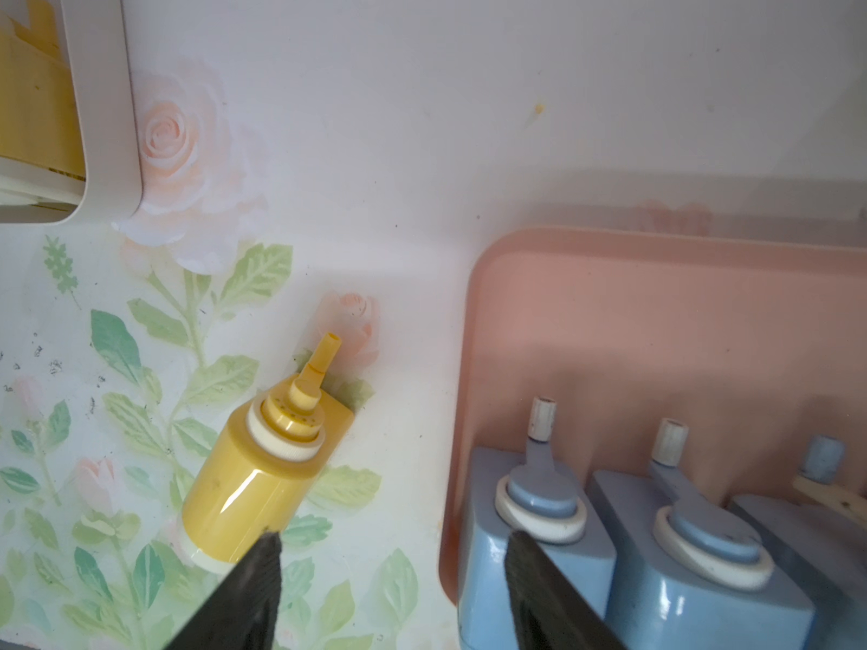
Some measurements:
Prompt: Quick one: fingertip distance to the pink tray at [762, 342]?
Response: 20.6 cm.

